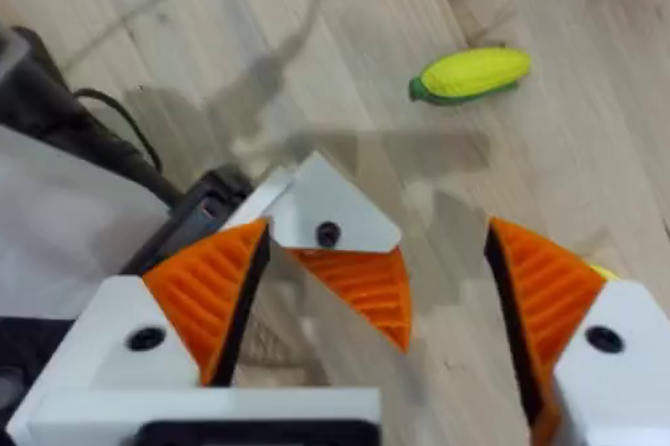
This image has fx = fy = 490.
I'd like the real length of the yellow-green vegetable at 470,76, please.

9.1 centimetres

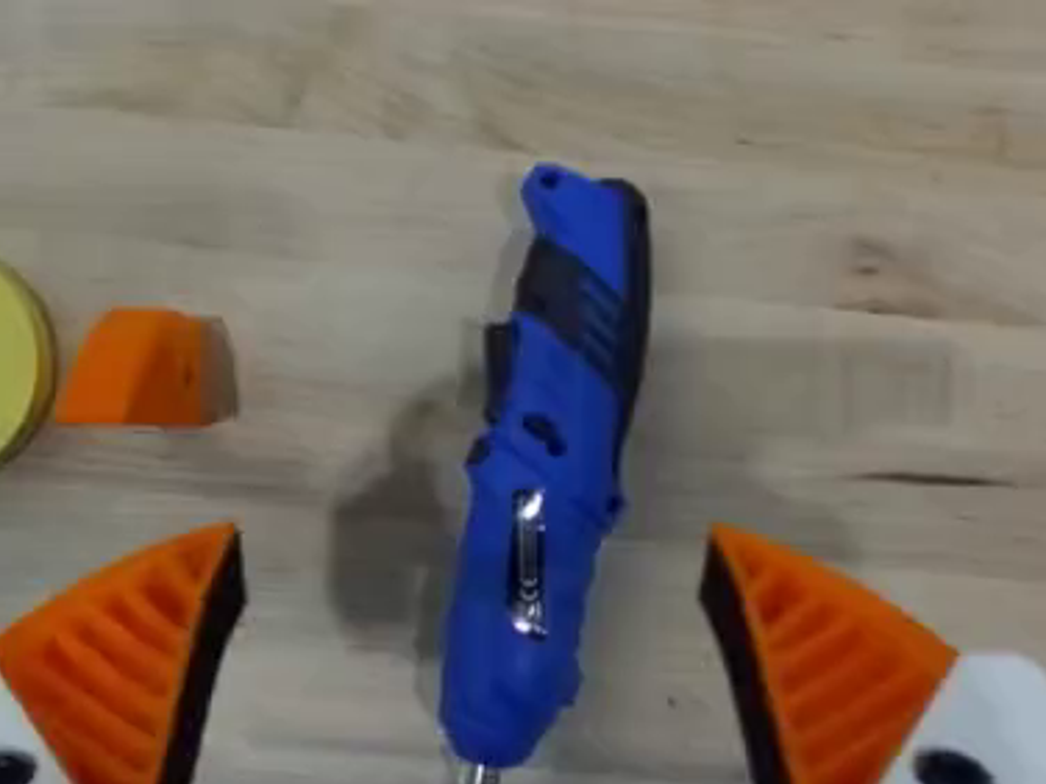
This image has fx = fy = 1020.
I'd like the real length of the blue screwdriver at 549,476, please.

20.1 centimetres

